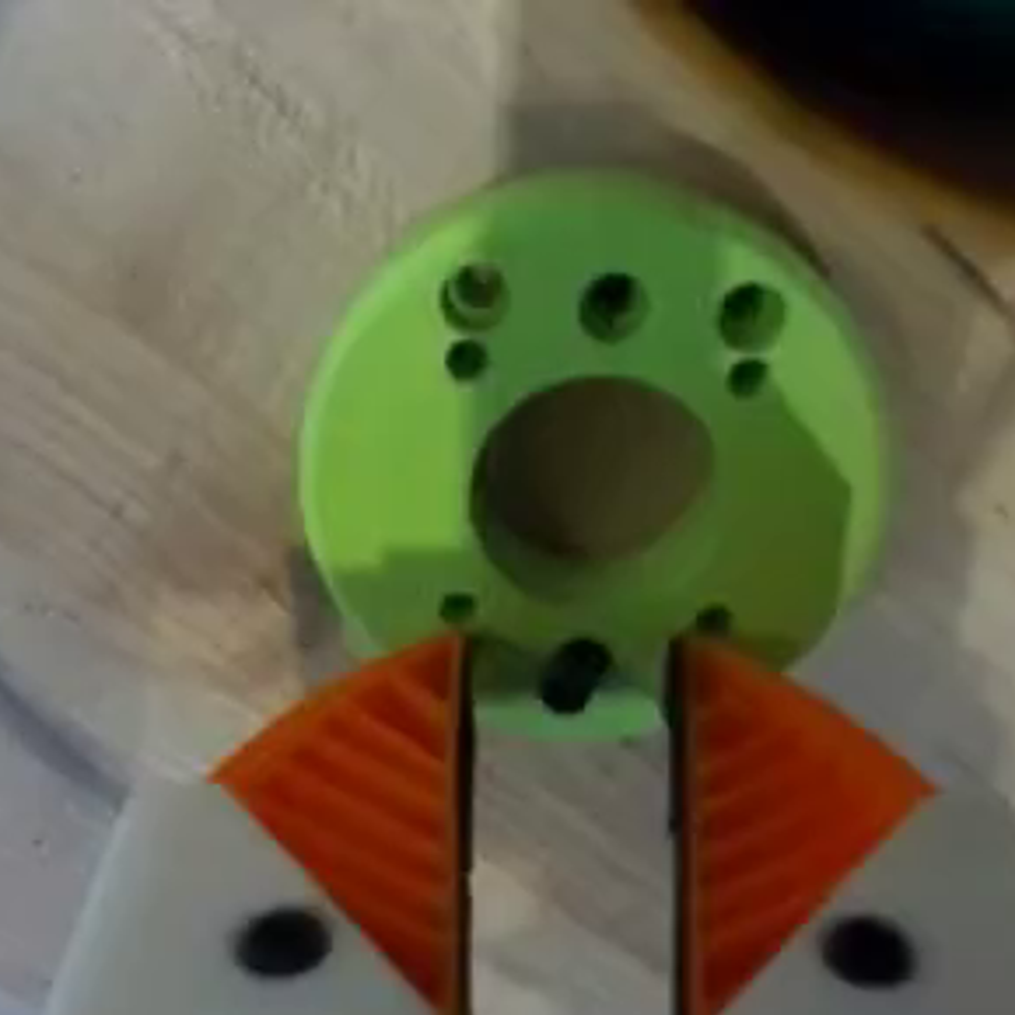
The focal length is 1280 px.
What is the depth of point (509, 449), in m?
0.203
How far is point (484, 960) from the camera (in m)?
0.260
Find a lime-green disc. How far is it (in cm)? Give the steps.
Position in the image: (586, 278)
Edge pixels: (327, 577), (849, 322)
Apparent span = sqrt((849 - 327)^2 + (577 - 322)^2) = 581 px
Real span ≈ 8.5 cm
Depth = focal length * real span / apparent span = 1280 * 8.5 / 581 = 18.7 cm
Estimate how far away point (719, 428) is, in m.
0.185
